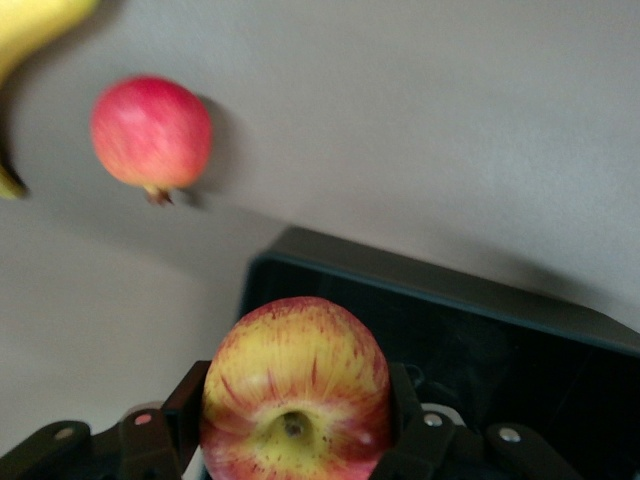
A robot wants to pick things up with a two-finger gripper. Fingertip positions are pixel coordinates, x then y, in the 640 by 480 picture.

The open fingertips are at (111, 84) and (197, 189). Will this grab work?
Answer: Yes

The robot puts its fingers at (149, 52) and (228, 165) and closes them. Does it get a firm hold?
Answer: No

